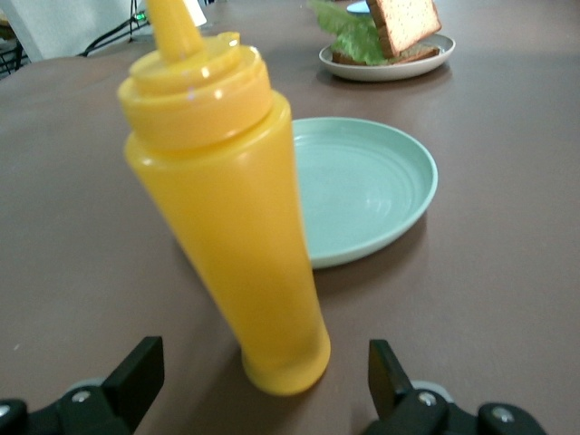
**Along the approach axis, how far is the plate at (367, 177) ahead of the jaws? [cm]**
14.0

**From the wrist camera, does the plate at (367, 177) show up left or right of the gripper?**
right

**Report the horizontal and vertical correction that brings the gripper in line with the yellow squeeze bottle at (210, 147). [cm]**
0.9 to the left, then 8.6 up

